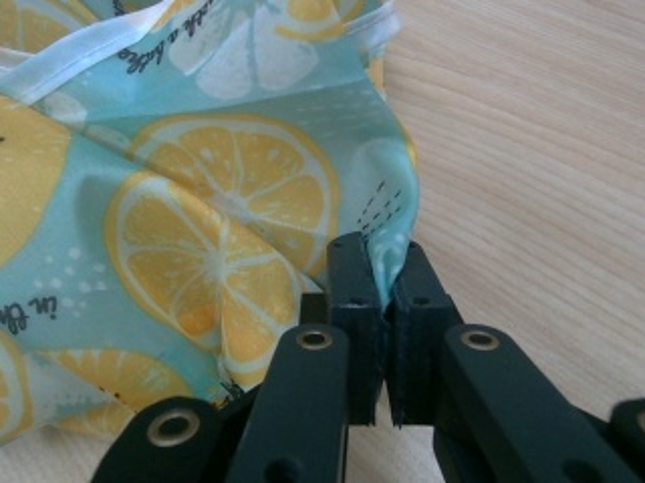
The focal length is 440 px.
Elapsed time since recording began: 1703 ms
> If I'm looking through this camera, how far away is pixel (51, 246)?
13.1 centimeters
> how far away is pixel (178, 228) from the printed fabric at (390, 258)
7.1 centimeters
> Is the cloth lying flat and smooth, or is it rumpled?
Rumpled, with folds
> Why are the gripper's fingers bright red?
They aren't red; they're black.
> How far is pixel (301, 170) from pixel (216, 220)?
3.5 centimeters
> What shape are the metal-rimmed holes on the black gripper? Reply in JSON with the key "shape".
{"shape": "round"}
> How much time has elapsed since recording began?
1703 ms have elapsed since recording began.
> Taking 4 centimeters as the threshold, is the printed fabric at (390, 258) beyond it from the camera? Write 1 for yes and 0 for no.
1
